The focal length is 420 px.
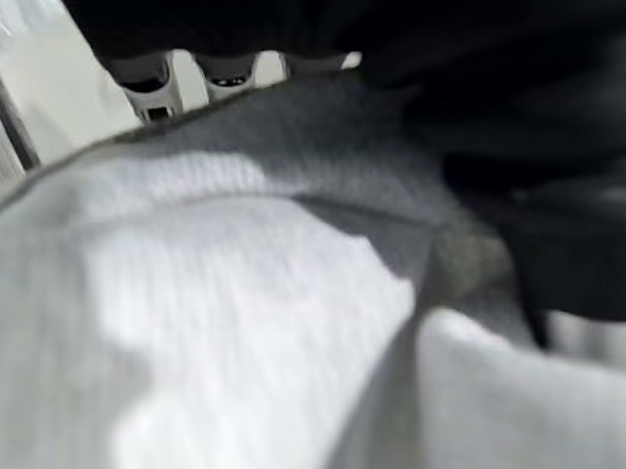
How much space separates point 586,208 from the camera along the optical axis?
0.213 feet

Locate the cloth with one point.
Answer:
[193, 368]

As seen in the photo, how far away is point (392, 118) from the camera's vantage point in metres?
0.09

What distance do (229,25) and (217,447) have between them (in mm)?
77

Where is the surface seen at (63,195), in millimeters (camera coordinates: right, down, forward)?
(-52, -8, 87)

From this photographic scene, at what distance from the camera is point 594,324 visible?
0.259 ft

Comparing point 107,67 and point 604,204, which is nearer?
point 604,204

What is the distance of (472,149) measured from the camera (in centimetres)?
7.3

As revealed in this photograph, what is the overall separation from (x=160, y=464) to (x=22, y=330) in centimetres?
3.3

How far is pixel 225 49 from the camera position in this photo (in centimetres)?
8.6

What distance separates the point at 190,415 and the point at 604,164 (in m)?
0.08

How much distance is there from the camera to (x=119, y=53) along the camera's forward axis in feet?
0.30

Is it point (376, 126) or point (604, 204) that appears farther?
point (376, 126)

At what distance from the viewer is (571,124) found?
0.195ft

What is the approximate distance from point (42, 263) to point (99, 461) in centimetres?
3.6

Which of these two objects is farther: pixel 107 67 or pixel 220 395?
pixel 107 67

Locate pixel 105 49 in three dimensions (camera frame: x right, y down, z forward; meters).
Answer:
(-0.044, -0.039, 0.091)

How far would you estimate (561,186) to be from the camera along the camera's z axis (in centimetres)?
6.6
